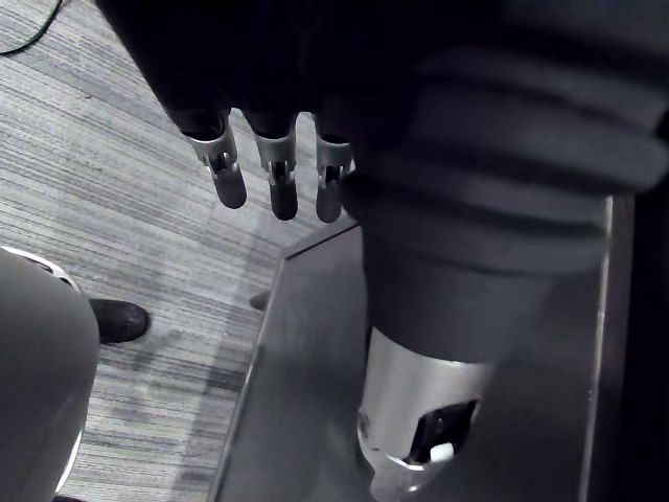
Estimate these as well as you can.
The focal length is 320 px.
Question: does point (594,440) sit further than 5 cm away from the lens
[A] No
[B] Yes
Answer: B

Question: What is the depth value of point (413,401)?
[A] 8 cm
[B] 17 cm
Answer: A

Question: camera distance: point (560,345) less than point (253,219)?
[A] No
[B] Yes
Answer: B

